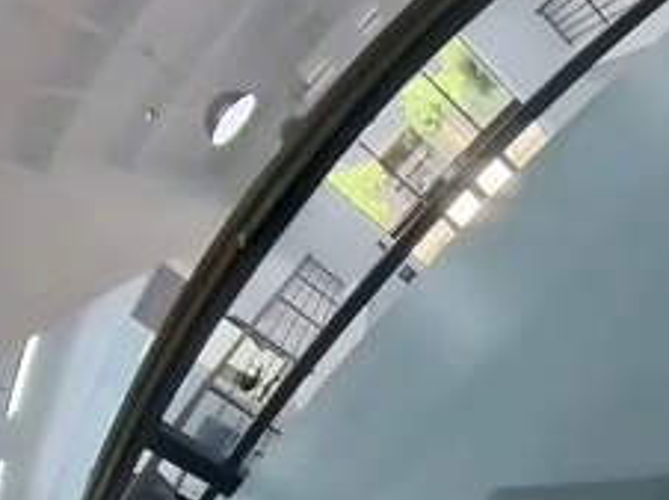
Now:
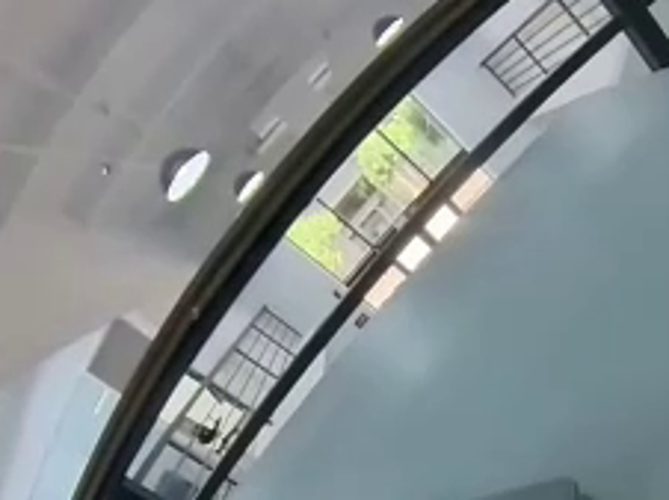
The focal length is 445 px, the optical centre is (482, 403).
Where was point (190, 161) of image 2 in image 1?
[236, 104]
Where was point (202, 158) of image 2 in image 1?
[248, 101]
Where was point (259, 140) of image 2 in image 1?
[306, 85]
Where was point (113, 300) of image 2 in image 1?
[157, 245]
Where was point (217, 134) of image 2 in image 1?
[264, 78]
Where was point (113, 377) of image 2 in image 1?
[153, 323]
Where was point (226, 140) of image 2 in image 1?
[273, 84]
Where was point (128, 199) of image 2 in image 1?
[173, 143]
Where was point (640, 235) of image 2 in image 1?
out of view
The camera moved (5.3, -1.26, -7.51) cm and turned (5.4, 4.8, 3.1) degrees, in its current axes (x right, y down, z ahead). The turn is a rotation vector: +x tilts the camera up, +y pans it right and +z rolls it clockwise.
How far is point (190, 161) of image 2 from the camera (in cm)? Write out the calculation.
In image 1: (236, 104)
Lens distortion: too large to triangulate
Depth ≈ 287.2 cm
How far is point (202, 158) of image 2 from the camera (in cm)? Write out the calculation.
In image 1: (248, 101)
Lens distortion: too large to triangulate
Depth ≈ 297.2 cm
